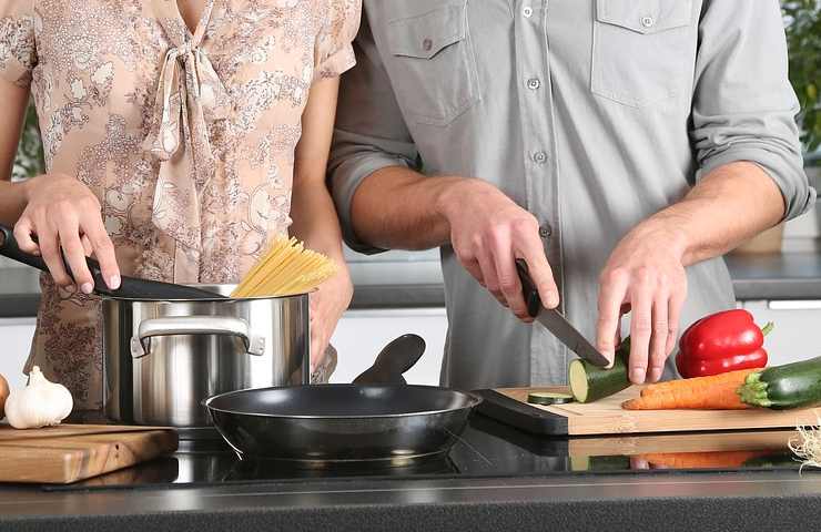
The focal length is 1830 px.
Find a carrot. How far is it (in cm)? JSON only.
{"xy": [693, 394], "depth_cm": 186.2}
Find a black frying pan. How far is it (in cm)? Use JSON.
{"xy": [347, 417], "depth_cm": 162.8}
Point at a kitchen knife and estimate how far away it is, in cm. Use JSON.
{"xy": [556, 320], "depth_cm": 190.8}
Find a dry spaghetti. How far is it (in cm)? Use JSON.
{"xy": [285, 270], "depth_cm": 185.0}
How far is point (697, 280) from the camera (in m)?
2.31
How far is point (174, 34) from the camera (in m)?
2.09
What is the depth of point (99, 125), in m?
2.10
